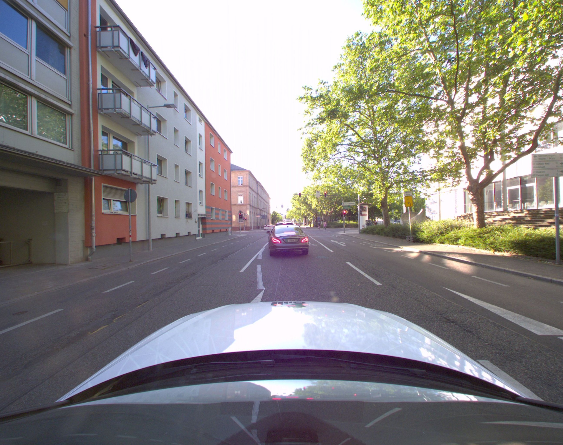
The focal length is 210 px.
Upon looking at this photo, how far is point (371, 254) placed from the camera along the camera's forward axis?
10.1 metres

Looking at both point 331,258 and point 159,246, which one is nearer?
point 331,258

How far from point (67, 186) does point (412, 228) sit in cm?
1896

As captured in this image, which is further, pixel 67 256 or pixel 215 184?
pixel 215 184

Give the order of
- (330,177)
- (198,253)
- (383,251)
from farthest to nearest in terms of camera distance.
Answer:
(330,177) > (198,253) > (383,251)

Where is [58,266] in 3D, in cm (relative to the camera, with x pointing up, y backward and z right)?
(-170, -803, -866)

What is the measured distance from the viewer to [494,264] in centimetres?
712

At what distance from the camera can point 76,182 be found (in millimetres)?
8710

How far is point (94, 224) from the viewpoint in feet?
29.8

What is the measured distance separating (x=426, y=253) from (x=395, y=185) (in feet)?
50.3

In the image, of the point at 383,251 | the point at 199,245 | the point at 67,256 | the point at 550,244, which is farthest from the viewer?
the point at 199,245

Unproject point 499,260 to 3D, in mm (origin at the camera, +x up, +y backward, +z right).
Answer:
(-1401, -7589, 7706)

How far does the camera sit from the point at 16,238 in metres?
8.59

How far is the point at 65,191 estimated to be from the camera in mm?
8393

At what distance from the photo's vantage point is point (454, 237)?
1121 cm

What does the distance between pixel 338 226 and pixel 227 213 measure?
102 ft

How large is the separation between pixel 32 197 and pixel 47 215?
0.96m

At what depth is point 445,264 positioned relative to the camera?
24.8 feet

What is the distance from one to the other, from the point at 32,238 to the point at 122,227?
117 inches

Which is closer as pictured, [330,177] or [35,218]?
[35,218]

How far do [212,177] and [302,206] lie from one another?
50368 mm

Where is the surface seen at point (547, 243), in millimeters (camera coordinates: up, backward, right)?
(-766, -7374, 9158)

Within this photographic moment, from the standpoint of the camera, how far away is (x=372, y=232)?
22.1 metres
